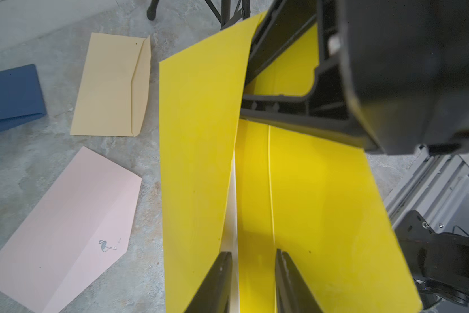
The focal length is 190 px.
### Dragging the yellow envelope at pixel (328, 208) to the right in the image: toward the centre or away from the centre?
away from the centre

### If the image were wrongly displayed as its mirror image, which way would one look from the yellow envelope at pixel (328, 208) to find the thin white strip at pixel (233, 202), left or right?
right

